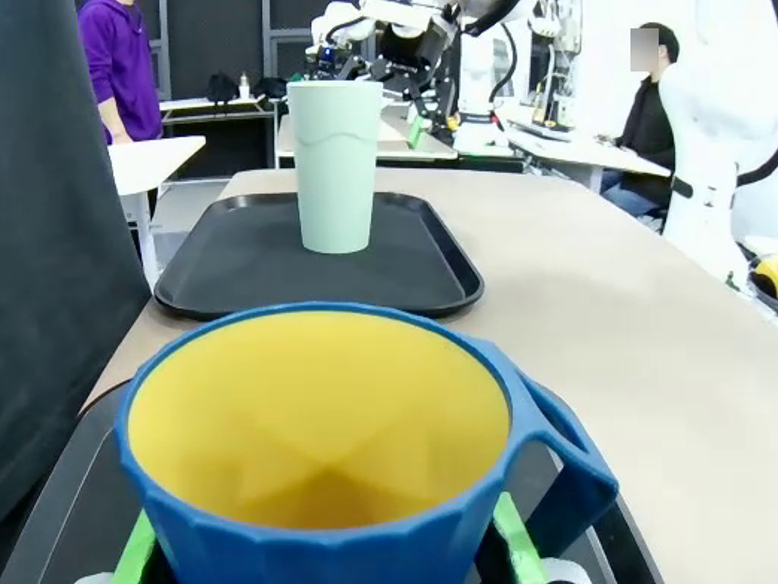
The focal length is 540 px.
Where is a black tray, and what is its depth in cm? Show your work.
Pixel: (243, 258)
Edges: (173, 257), (463, 254)
Apparent span = √((463 - 173)² + (257 - 254)²) = 290 px
Actual span ≈ 26.6 cm
Distance from the camera = focal length · actual span / apparent span = 540 · 26.6 / 290 = 49.5 cm
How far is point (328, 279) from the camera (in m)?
0.447
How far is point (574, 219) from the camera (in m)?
0.640
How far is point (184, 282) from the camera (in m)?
0.446
